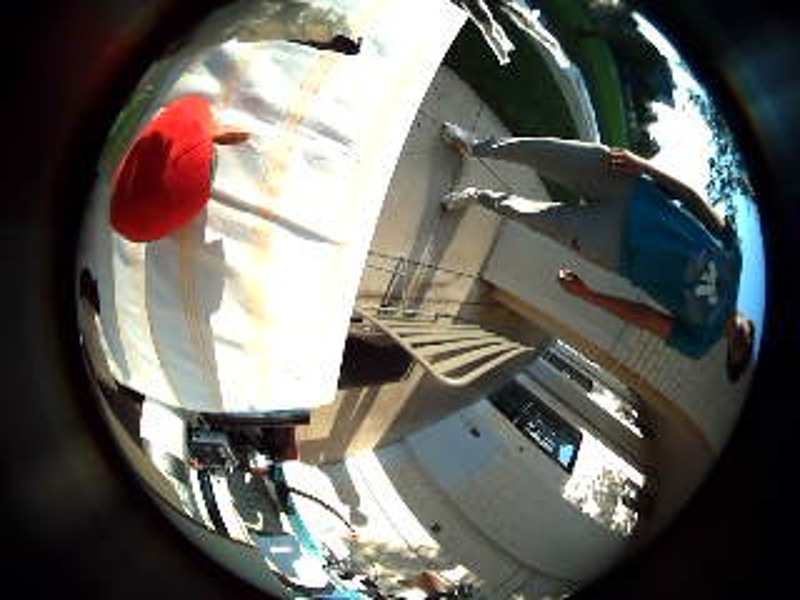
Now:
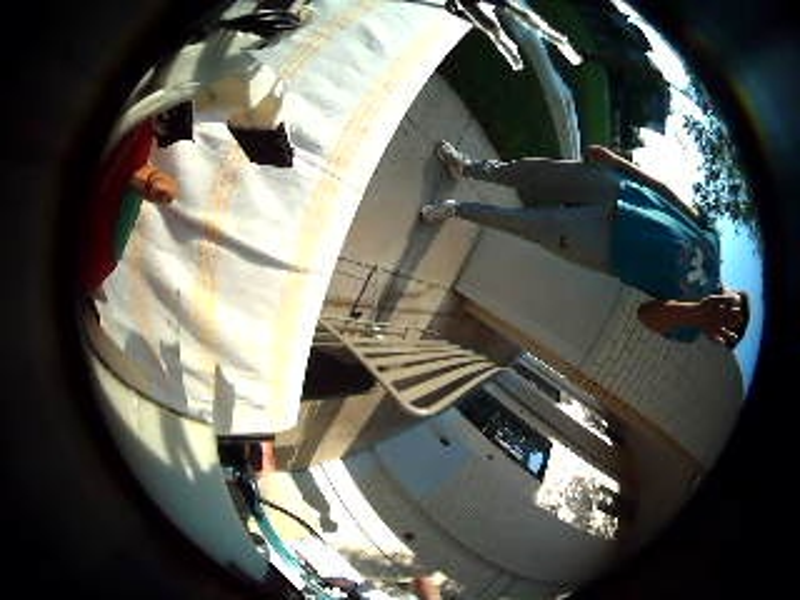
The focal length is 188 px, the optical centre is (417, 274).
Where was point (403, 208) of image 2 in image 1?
[425, 199]
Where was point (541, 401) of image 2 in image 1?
[574, 393]
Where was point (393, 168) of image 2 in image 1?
[412, 162]
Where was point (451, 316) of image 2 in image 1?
[480, 303]
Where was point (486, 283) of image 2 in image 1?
[514, 269]
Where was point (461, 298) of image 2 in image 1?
[488, 286]
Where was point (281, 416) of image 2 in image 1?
[319, 391]
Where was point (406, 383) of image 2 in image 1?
[439, 357]
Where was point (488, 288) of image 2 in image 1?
[516, 274]
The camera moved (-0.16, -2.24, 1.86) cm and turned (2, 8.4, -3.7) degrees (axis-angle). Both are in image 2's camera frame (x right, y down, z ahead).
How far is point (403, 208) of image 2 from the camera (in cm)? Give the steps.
In image 1: (425, 199)
Lens distortion: small
Corrected for the turn = (425, 199) rotated by (-2, -8.4, 3.7) degrees = (402, 206)
Parallax in y = 206 - 208 = -2 px, too small to triangulate
Depth ≈ 99.5 cm
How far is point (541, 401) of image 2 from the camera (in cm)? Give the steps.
In image 1: (574, 393)
Lens distortion: too large to triangulate
Depth ≈ 448.5 cm
